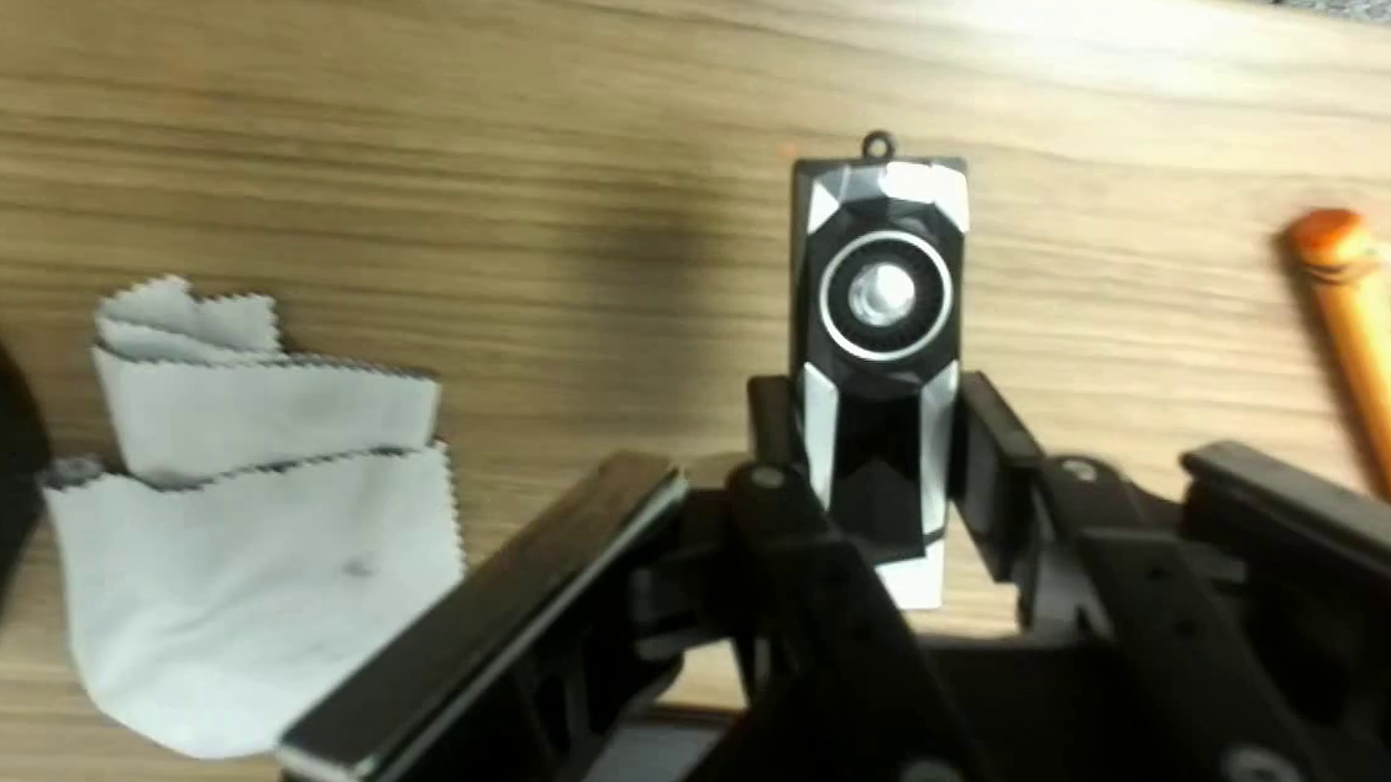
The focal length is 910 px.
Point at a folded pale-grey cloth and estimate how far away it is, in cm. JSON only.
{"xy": [262, 571], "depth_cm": 24.5}
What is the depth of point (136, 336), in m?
0.226
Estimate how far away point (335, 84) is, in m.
0.219
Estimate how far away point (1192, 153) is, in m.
0.237
